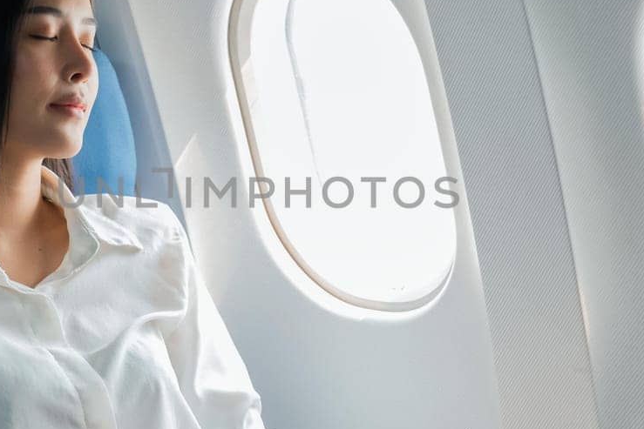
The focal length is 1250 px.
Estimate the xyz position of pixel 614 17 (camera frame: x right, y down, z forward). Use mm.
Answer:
(563, -380, 2440)

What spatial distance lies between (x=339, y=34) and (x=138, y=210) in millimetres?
1168

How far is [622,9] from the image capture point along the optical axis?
2.42 meters

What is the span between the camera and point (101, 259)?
2.25m

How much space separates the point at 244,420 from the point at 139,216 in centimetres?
44

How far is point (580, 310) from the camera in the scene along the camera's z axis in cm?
260

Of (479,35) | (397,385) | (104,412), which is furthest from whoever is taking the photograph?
(397,385)

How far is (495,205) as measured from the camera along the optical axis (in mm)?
2658

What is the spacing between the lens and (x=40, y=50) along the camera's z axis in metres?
2.13

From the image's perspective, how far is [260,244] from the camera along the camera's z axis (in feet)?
10.6

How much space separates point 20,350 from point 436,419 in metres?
1.21

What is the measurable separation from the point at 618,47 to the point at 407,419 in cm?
103

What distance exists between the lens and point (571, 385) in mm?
2639

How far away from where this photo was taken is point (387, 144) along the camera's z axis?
3359 millimetres

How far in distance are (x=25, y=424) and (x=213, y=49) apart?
1.37 meters

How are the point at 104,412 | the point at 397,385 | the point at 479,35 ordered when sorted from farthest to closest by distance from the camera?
the point at 397,385, the point at 479,35, the point at 104,412

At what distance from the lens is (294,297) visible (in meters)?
3.19

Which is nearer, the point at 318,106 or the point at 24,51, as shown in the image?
the point at 24,51

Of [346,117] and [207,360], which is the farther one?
[346,117]

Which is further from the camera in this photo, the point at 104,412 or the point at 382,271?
the point at 382,271

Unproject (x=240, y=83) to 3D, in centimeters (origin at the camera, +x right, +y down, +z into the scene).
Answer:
(-21, -34, 318)

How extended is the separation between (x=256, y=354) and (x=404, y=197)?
59 centimetres

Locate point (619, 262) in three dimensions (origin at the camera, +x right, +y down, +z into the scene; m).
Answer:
(0.61, 0.10, 2.62)
